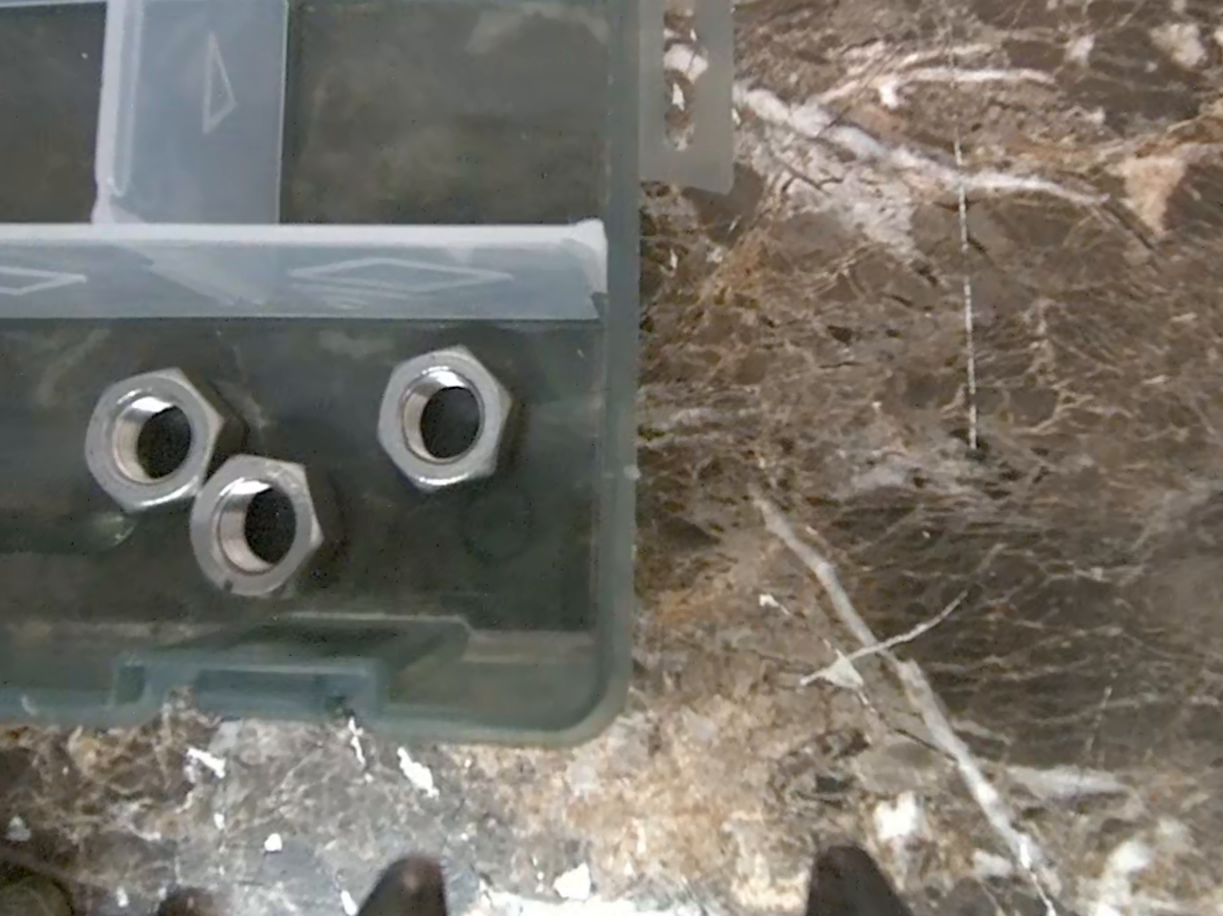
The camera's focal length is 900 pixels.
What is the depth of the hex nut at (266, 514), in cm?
16.0
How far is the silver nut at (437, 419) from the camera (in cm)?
16.7
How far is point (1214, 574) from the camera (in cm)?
17.0
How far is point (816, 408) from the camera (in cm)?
17.8
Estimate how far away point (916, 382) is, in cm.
17.7
